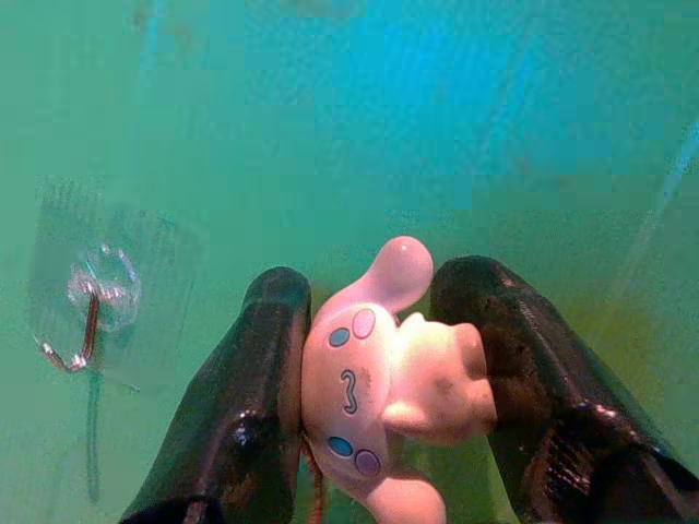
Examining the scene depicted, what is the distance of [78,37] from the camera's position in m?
0.128

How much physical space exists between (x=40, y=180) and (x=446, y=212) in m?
0.124

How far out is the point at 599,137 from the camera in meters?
0.095

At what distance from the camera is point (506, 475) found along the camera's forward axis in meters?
0.073

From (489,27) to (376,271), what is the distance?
0.197 ft

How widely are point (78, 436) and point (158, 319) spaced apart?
0.058m

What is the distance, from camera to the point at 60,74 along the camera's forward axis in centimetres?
13.1

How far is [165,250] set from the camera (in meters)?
0.129

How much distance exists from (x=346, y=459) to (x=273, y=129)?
8.1cm

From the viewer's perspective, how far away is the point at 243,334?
7.3 cm

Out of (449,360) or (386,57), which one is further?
(386,57)

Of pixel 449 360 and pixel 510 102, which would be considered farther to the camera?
pixel 510 102

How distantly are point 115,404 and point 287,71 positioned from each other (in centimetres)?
11.7

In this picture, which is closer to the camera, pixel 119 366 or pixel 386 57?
pixel 386 57

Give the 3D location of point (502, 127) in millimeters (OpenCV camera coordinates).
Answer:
(35, -30, 100)

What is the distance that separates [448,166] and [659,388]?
0.068m

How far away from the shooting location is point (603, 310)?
0.322 ft

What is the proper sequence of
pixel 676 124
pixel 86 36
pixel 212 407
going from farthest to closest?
pixel 86 36 → pixel 676 124 → pixel 212 407

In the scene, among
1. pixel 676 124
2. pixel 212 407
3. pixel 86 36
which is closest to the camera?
pixel 212 407

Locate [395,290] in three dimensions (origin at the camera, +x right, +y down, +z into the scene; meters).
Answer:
(0.009, 0.007, 0.089)

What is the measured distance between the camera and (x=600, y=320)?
0.099 m

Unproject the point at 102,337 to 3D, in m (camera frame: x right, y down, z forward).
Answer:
(-0.078, 0.025, 0.139)

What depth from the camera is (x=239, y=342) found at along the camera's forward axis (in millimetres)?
71
